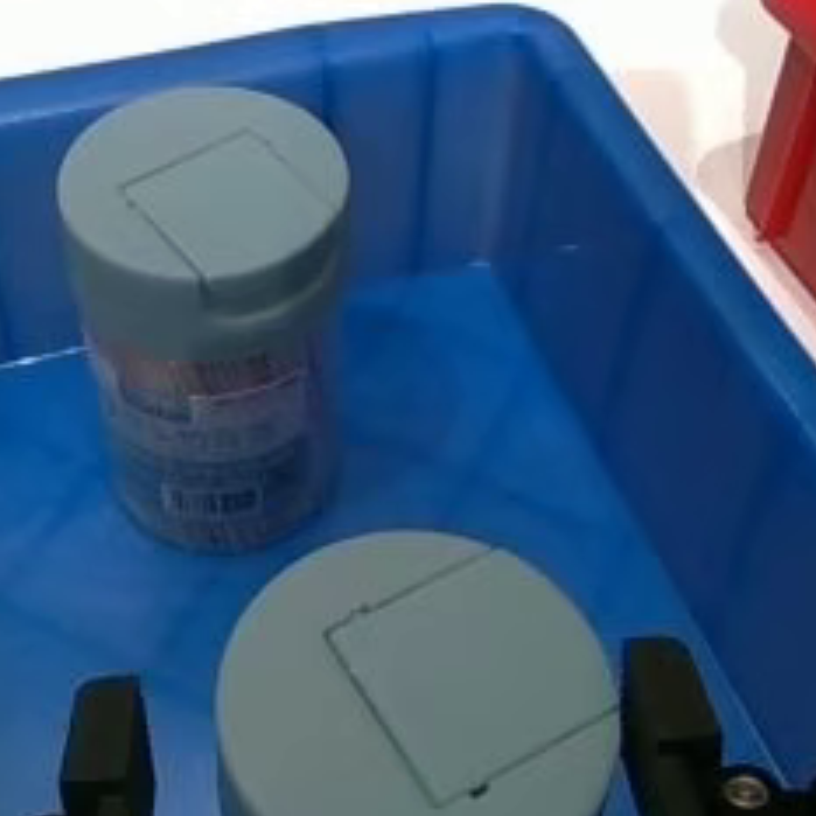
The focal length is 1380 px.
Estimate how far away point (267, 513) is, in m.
0.254
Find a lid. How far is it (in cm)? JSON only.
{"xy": [201, 197], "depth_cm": 21.7}
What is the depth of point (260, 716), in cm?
15.6
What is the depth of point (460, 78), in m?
0.283
